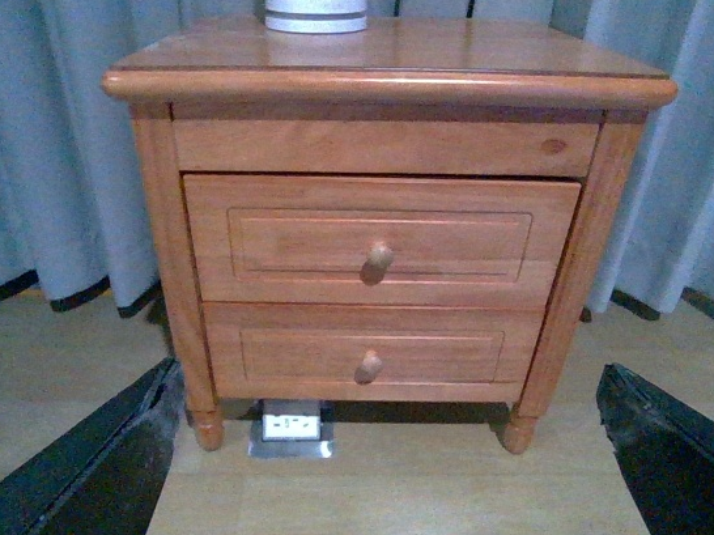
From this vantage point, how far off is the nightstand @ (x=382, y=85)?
approximately 0.395m
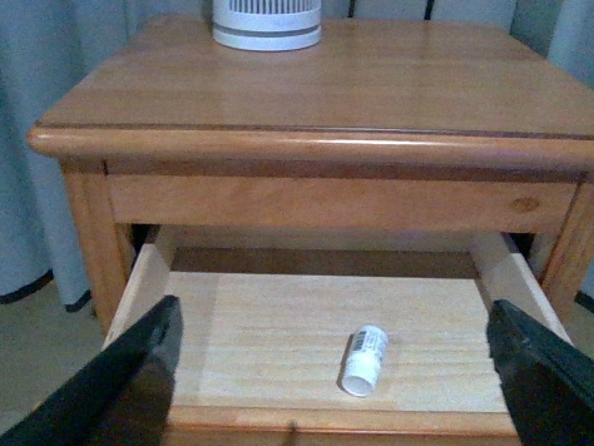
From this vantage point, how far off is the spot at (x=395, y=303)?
approximately 0.515m
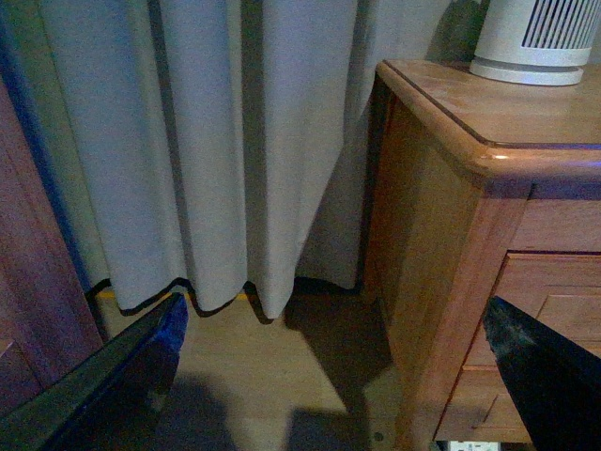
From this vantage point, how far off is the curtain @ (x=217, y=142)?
approximately 0.592m
